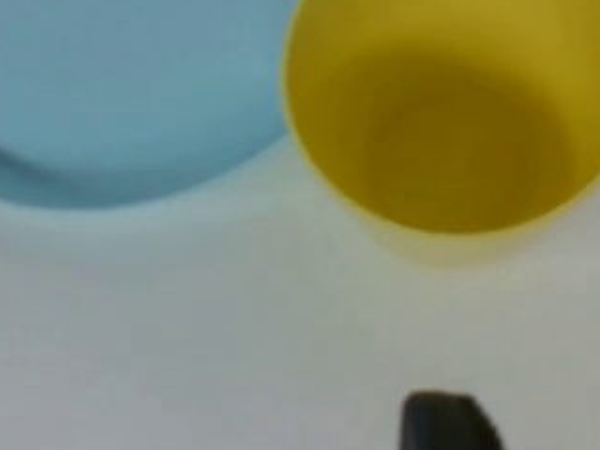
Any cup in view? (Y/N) Y
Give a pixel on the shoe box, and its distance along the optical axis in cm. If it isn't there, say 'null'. null
